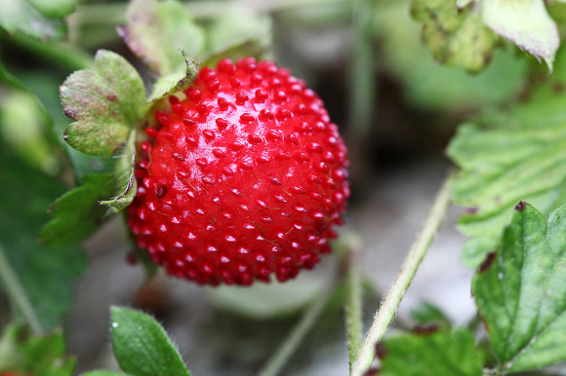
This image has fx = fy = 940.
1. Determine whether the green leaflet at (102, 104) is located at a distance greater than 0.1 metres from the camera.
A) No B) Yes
A
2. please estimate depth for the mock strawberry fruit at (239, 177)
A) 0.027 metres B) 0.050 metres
B
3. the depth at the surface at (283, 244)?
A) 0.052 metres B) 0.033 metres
A
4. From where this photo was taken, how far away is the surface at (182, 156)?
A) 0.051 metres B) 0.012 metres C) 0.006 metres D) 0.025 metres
A
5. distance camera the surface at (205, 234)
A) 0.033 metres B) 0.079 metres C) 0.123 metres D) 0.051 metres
D
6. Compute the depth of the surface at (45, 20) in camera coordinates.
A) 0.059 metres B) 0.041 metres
A
